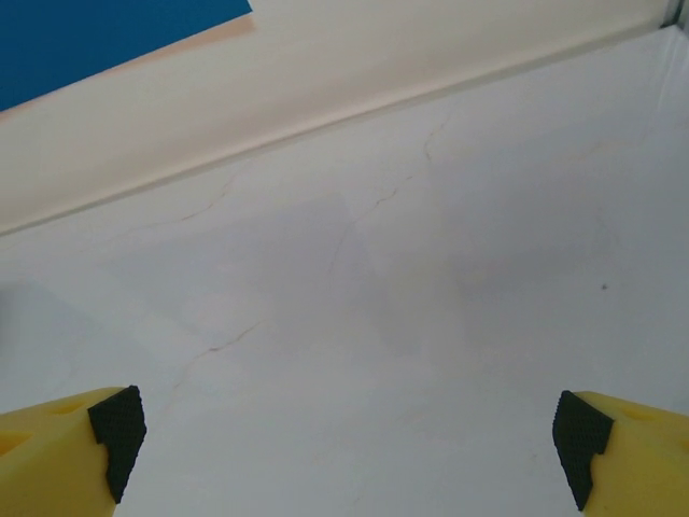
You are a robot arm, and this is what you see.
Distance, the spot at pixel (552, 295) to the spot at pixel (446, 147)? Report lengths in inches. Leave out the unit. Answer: 6.9
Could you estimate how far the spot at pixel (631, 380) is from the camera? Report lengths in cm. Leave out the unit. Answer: 24.1
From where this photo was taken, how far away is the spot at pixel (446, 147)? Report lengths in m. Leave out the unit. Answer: 0.393
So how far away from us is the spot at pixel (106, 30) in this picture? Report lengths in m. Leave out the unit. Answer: 0.394
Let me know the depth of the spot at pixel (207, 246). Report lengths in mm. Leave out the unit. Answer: 419
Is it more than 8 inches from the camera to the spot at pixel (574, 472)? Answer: No
